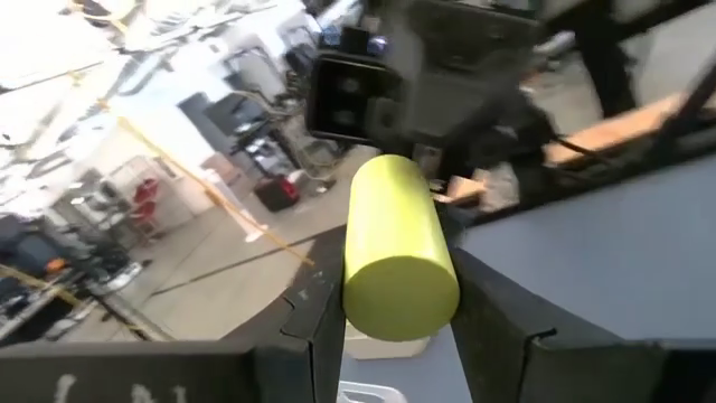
> how far behind the point at (678, 305), depth-wise, is the point at (533, 255)?
13.8 centimeters
> Along the viewing direction, how far away is the point at (130, 110)?
409.5 centimeters
> Which of these is closer to the viewer: the point at (246, 298) or the point at (677, 254)?
The point at (677, 254)
> Looking at this photo, what's the depth of the point at (415, 33)?
15.0 centimeters
> So how far away from us is the point at (461, 109) in this picture?
12.5 centimeters
